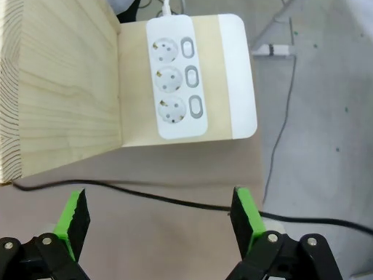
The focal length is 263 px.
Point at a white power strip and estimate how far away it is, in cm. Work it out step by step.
Location: (175, 77)
Edge pixels: (152, 79), (200, 74)
Span in pixels = √((200 − 152)² + (79 − 74)²) = 48 px
Actual span ≈ 6.8 cm
Depth = focal length × actual span / span in pixels = 263 × 6.8 / 48 = 37.3 cm
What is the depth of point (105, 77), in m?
0.325
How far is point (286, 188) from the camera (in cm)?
129.4
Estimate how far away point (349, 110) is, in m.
1.273
